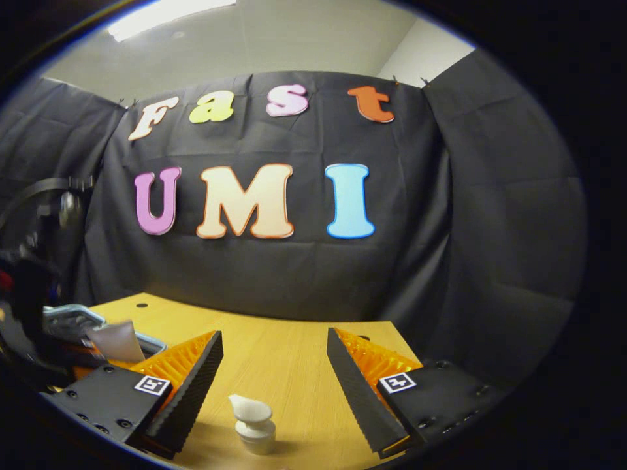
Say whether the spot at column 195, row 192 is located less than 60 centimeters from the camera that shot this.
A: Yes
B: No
B
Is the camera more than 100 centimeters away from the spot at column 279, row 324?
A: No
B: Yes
A
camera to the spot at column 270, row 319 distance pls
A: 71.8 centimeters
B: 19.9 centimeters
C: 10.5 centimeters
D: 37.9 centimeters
A
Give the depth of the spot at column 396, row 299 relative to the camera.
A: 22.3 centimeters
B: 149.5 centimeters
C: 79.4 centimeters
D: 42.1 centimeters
C
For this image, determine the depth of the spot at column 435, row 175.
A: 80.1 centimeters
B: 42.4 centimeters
A
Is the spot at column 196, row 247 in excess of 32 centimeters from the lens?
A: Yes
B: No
A
